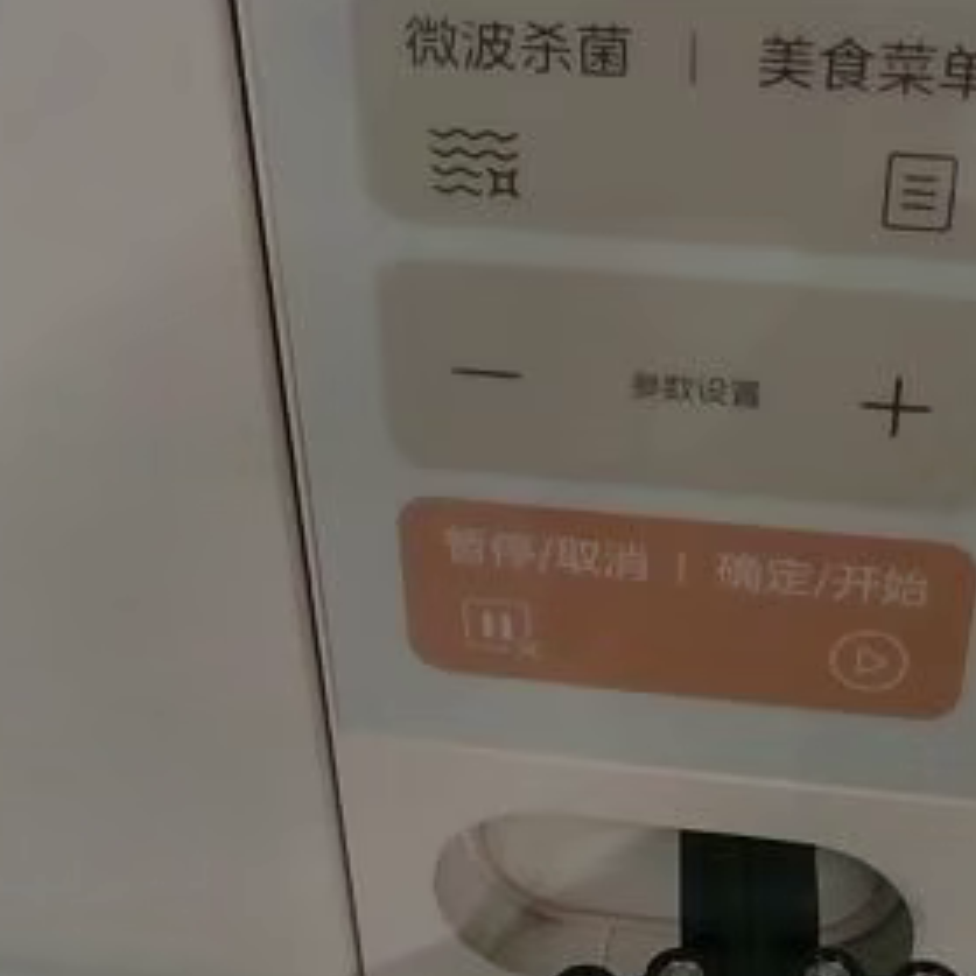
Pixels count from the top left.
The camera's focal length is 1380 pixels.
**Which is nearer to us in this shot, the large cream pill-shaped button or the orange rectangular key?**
orange rectangular key

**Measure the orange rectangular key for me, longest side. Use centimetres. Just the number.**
5.9

